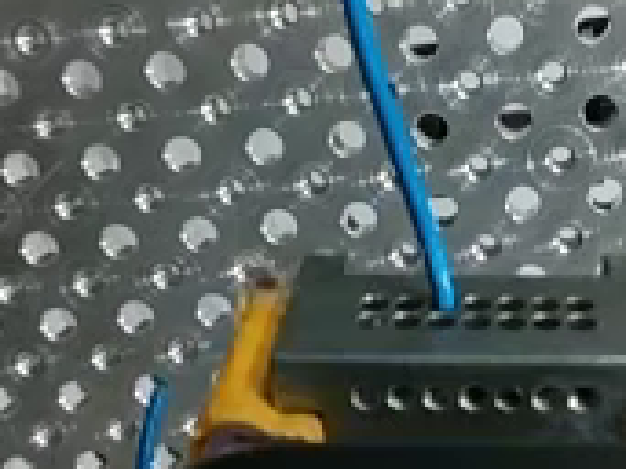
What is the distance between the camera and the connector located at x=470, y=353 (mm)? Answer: 113 mm.
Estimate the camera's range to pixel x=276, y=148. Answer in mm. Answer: 269 mm.
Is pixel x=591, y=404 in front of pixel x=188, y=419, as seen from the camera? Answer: Yes.
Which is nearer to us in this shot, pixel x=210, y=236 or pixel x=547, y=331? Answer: Pixel x=547, y=331.
